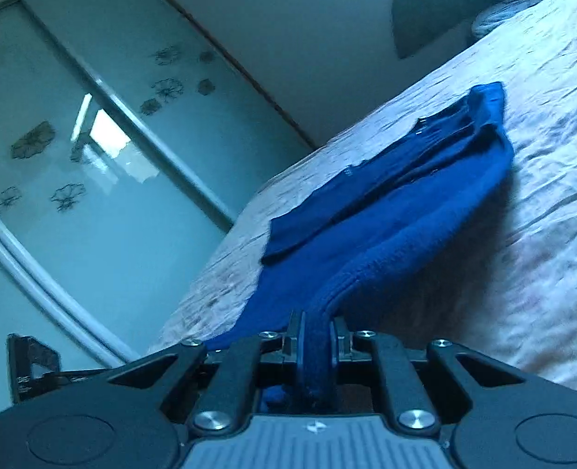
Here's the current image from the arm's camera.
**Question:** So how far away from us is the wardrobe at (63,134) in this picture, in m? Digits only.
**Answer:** 1.076

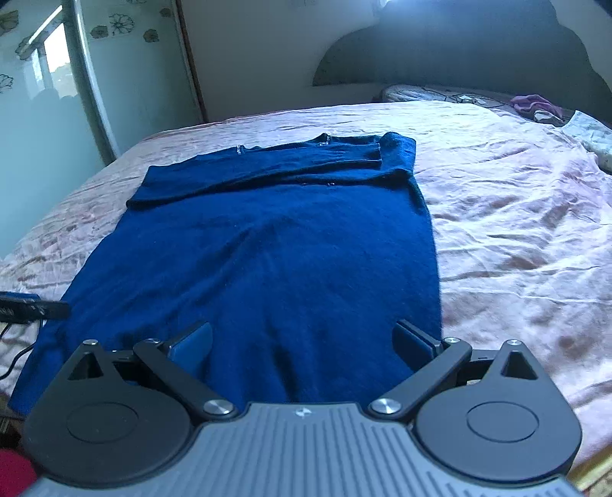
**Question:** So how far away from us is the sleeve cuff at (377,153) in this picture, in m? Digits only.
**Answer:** 0.382

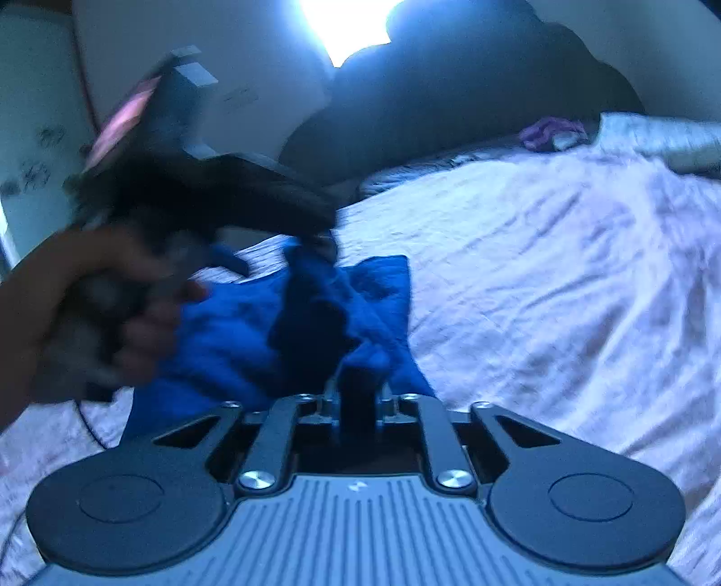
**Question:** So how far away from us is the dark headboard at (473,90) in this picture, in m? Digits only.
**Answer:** 1.220

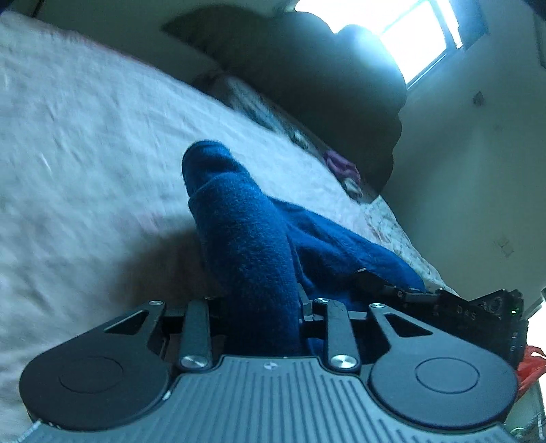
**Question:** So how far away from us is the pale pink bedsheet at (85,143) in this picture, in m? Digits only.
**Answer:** 0.170

